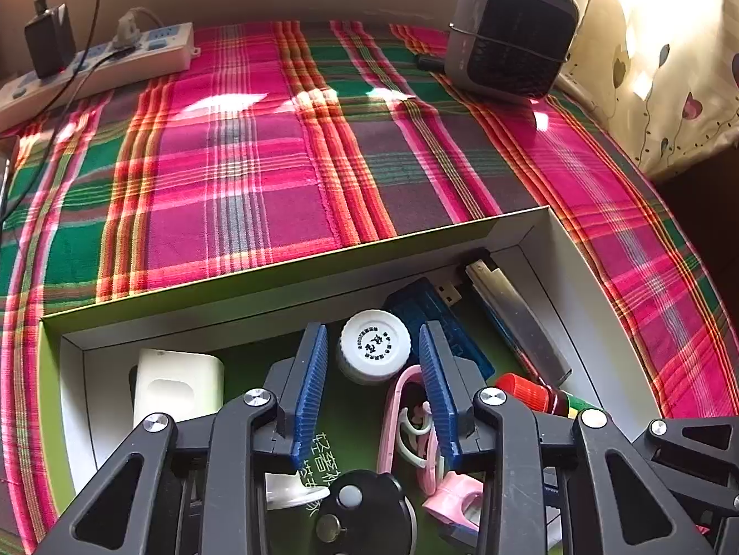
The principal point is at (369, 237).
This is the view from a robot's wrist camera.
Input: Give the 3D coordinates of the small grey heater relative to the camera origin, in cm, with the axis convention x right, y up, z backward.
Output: (12.7, 18.5, -23.9)
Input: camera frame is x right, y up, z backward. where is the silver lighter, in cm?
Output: (7.0, -3.5, -15.1)
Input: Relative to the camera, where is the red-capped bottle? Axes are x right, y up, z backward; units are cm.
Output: (6.0, -5.6, -11.2)
